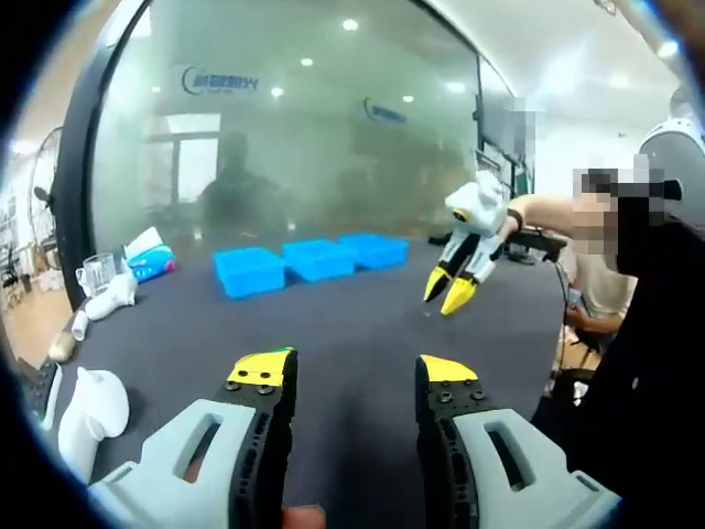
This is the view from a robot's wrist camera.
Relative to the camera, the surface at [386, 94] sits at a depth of 79 centimetres.
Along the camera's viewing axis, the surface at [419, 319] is 33 centimetres out.
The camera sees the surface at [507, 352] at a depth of 23 centimetres.
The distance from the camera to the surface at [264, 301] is 36 centimetres.
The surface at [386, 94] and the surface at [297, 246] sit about 72 centimetres from each other.
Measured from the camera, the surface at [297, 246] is 58 centimetres away.
